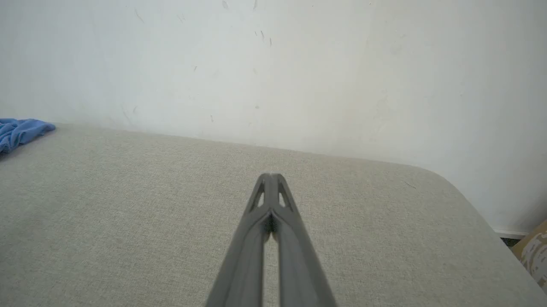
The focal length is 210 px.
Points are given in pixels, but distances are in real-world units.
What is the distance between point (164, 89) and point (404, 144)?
64.6 centimetres

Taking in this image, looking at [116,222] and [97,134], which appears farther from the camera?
[97,134]

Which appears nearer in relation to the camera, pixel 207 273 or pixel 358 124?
pixel 207 273

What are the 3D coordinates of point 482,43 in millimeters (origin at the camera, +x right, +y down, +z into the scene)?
(429, -219, 403)

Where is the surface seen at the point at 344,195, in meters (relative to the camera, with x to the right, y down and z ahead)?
(0.116, 0.071, 0.336)

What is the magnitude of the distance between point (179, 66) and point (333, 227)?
0.49 m

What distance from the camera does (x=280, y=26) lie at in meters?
0.44

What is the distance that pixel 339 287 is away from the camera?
0.21 metres

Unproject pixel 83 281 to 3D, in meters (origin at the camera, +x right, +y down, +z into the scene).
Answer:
(-0.182, 0.127, 0.196)

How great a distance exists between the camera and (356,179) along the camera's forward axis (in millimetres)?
381

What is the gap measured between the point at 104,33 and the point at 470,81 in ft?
2.77

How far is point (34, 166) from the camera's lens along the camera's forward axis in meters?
0.33

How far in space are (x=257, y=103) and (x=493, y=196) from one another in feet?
2.47

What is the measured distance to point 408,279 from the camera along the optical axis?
0.753ft

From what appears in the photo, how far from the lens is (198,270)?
8.44 inches

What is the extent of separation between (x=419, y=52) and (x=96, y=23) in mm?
724

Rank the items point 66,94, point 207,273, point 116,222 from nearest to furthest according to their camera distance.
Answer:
point 207,273, point 116,222, point 66,94

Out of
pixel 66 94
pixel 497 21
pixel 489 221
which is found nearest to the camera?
pixel 497 21

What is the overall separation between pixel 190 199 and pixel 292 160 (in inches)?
7.91

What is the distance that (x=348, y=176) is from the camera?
38.8 centimetres

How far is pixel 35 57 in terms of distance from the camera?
1.781 ft

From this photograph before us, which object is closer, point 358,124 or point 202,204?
point 202,204

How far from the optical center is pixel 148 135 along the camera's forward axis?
0.47 m
